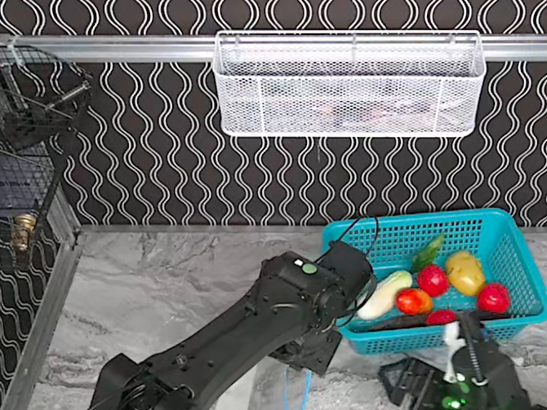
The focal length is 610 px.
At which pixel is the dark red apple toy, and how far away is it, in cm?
(433, 281), 107.8 cm
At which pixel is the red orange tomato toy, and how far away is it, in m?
(411, 301), 1.045 m
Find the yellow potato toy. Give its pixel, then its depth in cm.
(464, 272), 110.3 cm
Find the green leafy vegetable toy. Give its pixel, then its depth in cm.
(426, 257), 111.6 cm
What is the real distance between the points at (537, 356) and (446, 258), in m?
0.24
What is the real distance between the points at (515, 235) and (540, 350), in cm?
20.6
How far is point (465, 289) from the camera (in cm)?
109.4
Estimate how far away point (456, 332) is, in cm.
82.5
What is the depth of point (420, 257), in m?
1.12
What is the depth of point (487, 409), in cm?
67.6
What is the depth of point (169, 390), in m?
0.51
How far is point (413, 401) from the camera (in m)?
0.78
